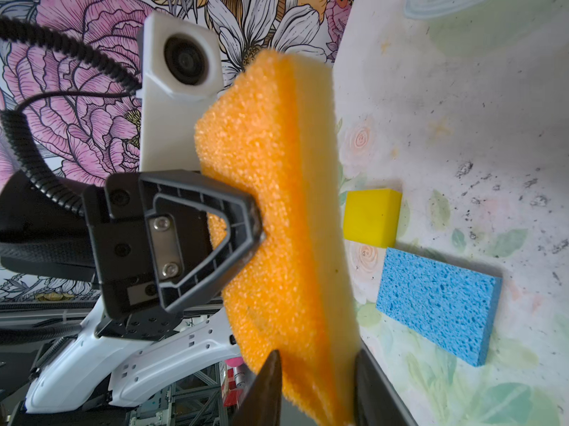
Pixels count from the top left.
Along the tool's pointing axis, how far past the tip is the blue sponge at pixel (441, 298), in centimeters? -> 12.1
In the direction the gripper is pointing, how far off is the yellow sponge at pixel (372, 206), in centimeters? -> 23.2
Should you shift left or right to be lined up with the yellow sponge at pixel (372, 206)? -> right
Where is the blue sponge at pixel (441, 298) left-right relative to the gripper fingers, and how far, in centimeters? -> 12.7 right
